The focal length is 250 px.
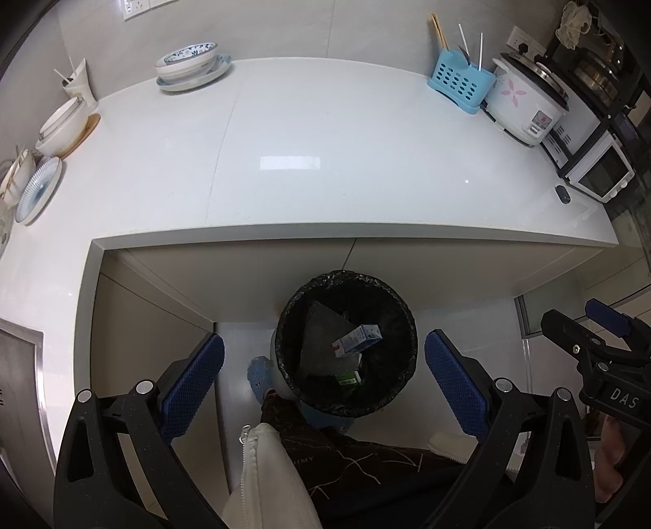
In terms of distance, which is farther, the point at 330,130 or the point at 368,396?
the point at 368,396

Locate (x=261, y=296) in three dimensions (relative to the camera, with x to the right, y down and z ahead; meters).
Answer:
(-0.158, 0.073, 0.622)

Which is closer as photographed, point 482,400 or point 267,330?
point 482,400

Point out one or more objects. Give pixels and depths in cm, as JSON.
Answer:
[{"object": "filled bin", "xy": [346, 345], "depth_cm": 58.3}]

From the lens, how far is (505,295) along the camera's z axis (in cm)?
106.2

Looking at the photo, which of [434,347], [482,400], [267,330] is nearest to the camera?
[482,400]

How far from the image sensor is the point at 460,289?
75.1cm

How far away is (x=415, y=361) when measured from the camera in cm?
45.1

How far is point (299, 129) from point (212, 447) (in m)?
1.043

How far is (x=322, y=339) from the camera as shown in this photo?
1.929 ft

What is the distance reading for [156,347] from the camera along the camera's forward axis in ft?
1.549

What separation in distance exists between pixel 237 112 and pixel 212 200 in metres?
0.203

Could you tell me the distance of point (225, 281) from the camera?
50.0 centimetres

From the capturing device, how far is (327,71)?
0.468m

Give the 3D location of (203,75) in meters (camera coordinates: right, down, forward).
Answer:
(-0.271, -0.435, 0.394)

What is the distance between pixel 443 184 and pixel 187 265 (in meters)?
0.457

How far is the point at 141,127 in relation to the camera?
34.6 centimetres

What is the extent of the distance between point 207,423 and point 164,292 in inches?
21.56
